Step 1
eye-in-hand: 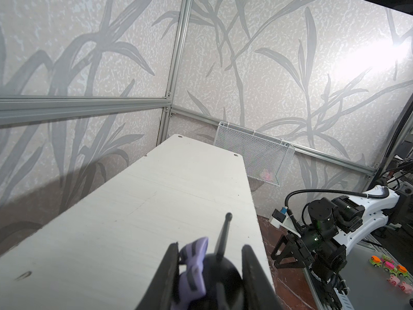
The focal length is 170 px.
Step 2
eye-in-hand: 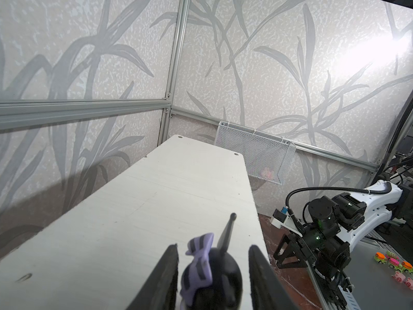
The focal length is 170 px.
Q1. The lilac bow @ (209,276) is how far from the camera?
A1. 76 millimeters

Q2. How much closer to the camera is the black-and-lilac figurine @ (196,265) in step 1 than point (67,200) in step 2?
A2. 359 millimeters

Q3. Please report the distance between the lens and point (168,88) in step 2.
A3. 812 millimeters

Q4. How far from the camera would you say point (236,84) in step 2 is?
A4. 783 millimeters

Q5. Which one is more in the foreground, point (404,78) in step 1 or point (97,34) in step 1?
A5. Point (97,34) in step 1

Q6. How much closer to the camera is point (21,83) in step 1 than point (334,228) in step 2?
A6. 187 millimeters

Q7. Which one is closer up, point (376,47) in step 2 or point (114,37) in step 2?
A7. Point (114,37) in step 2

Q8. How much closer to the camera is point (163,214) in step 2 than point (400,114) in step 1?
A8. 505 millimeters

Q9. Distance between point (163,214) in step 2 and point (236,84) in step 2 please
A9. 714 millimeters

